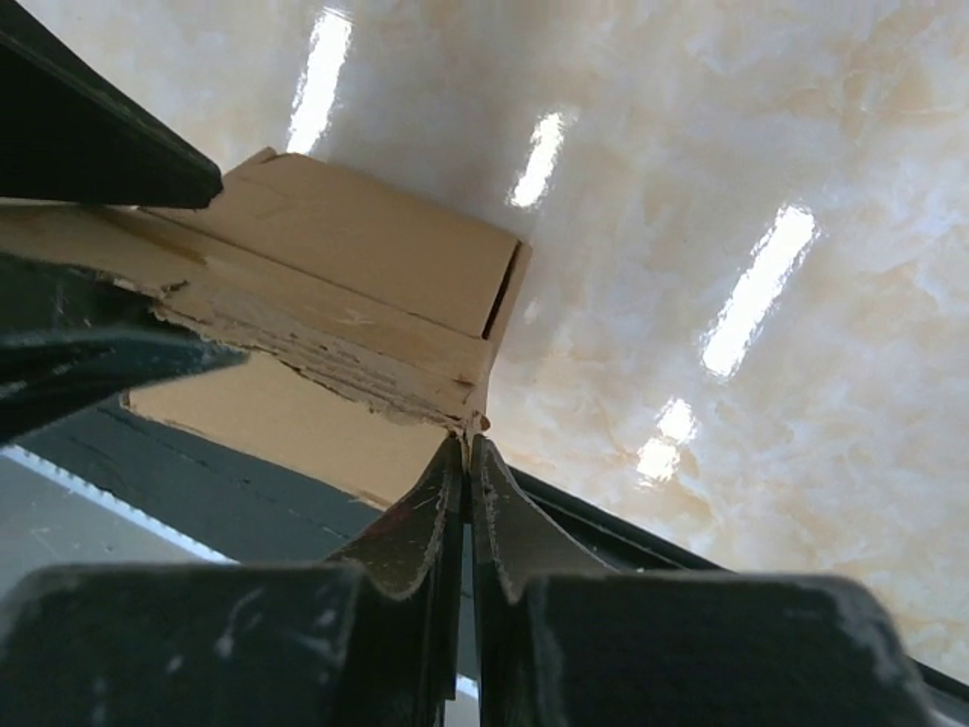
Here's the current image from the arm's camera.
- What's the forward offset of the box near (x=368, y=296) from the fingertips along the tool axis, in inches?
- 1.4 inches
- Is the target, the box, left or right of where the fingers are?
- left
